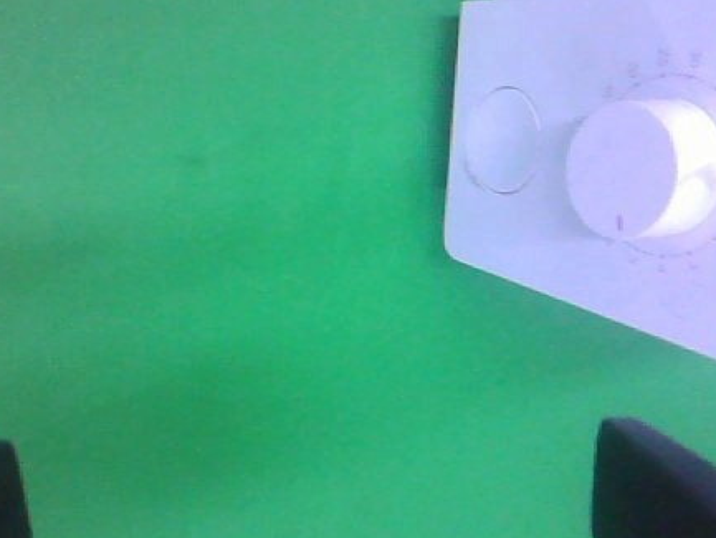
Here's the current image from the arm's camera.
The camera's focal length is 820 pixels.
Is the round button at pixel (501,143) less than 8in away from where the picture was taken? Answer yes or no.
no
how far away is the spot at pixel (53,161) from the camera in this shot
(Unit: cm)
24.6
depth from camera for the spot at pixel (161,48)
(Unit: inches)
10.0
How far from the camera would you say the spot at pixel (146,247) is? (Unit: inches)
10.6
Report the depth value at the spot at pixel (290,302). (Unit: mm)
304
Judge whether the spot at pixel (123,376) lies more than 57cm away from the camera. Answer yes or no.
no
